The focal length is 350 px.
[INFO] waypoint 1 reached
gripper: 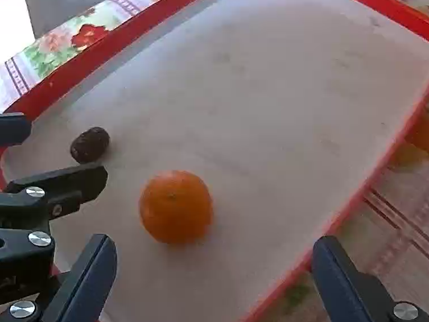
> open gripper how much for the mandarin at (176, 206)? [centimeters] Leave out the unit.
4
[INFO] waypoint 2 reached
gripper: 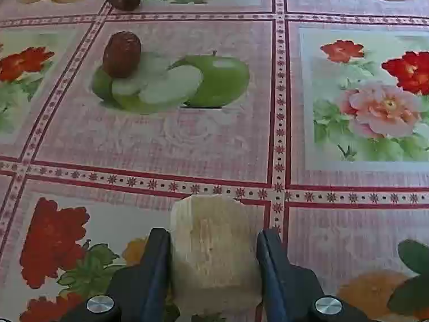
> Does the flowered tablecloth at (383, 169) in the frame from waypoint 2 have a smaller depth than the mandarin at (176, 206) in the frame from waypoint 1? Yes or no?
yes
